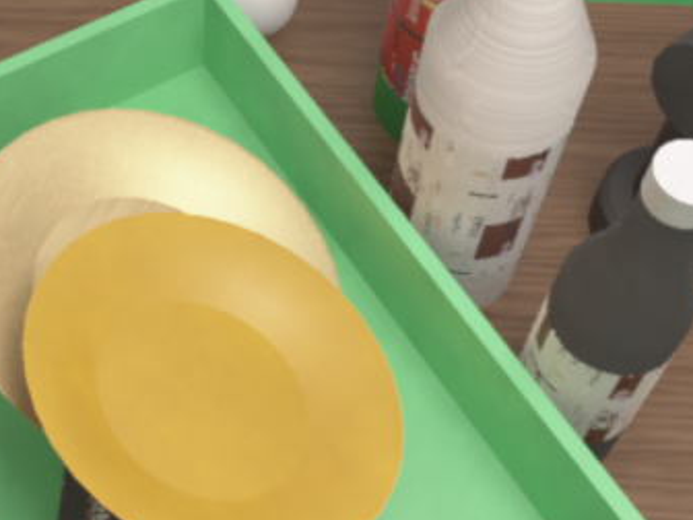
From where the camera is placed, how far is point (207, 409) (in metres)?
0.656

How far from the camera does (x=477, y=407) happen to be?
28.14 inches

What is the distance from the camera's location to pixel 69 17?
0.846 m

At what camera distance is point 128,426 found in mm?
629

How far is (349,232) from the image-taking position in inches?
29.68

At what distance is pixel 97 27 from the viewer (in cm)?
74.9

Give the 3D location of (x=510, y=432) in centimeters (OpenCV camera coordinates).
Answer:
(7.9, 8.4, 69.4)

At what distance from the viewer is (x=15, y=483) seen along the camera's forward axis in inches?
27.03

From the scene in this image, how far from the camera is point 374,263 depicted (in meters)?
0.744

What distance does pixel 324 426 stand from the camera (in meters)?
0.679
